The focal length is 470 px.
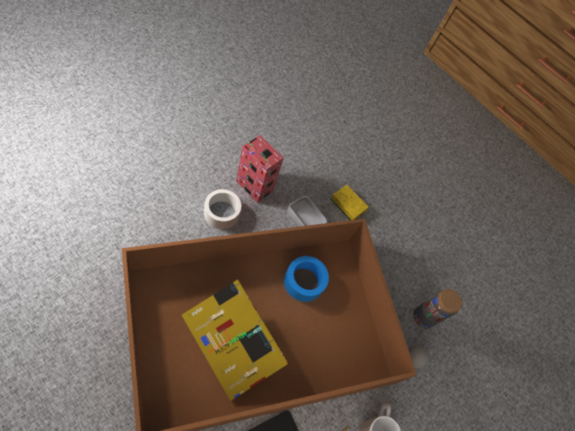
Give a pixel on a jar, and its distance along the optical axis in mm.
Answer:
(437, 309), 1120 mm

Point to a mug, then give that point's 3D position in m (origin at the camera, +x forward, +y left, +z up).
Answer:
(382, 422), at (1.077, -0.219, -0.479)

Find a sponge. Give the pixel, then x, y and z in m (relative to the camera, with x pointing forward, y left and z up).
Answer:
(349,203), at (1.336, -0.178, 0.035)

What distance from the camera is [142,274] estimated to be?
3.767 ft

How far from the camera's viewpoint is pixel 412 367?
104.9 centimetres

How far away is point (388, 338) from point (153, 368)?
0.557m

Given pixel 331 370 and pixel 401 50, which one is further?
pixel 401 50

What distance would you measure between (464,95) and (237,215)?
1004 millimetres

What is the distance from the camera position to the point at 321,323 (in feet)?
3.862

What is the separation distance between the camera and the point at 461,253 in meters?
1.364

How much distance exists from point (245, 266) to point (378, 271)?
13.41 inches

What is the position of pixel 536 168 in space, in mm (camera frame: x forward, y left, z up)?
(1587, -851, 159)

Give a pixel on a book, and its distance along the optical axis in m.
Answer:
(234, 339), 1.062 m

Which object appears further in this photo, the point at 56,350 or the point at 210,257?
the point at 210,257

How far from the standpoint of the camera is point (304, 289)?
1.160 metres

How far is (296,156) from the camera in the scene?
1413 mm

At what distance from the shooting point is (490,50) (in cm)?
154.6

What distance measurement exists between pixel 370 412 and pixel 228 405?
336 mm

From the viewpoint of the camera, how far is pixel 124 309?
110.3 centimetres

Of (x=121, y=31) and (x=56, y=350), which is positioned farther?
(x=121, y=31)

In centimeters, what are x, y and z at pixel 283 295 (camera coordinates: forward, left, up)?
(119.3, 1.0, -20.5)
